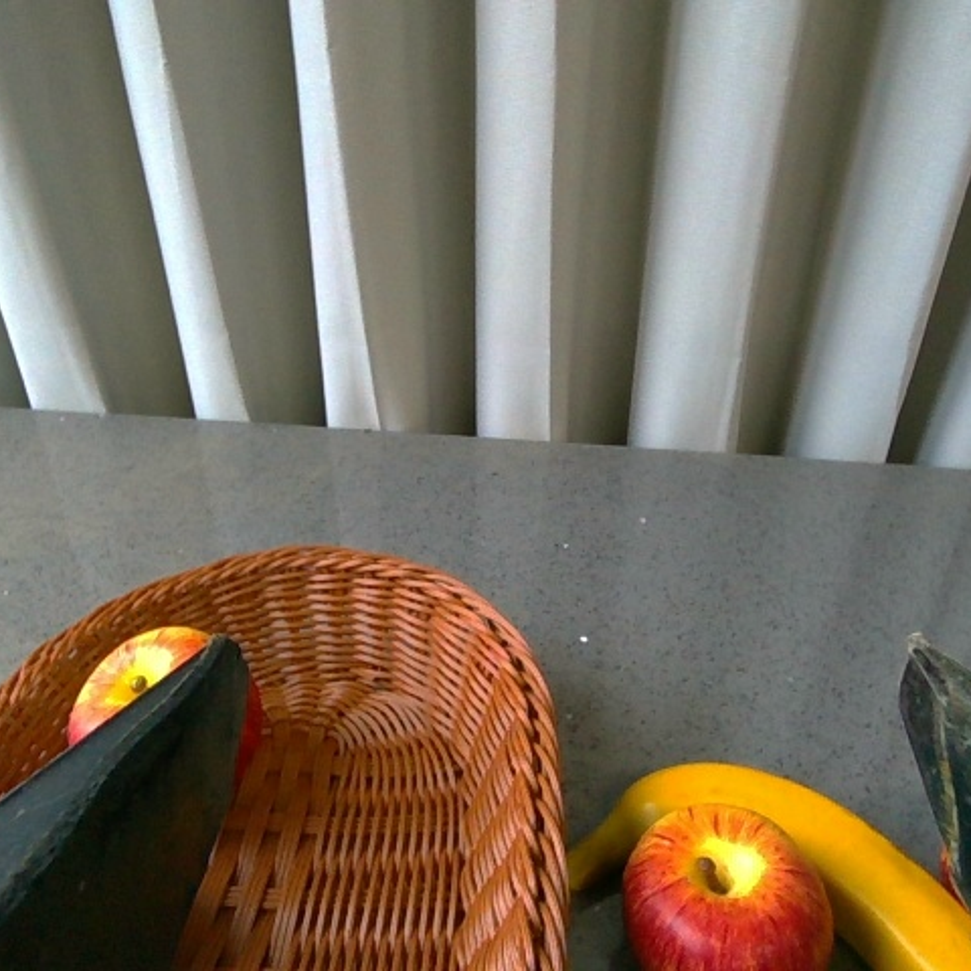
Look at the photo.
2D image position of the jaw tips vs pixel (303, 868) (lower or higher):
higher
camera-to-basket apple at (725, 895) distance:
11 inches
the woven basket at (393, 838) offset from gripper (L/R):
2 inches to the left
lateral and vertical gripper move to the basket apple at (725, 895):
3 inches to the right; 8 inches down
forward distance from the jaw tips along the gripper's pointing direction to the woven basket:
6 inches
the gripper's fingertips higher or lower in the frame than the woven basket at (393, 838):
higher
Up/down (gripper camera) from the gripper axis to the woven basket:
down
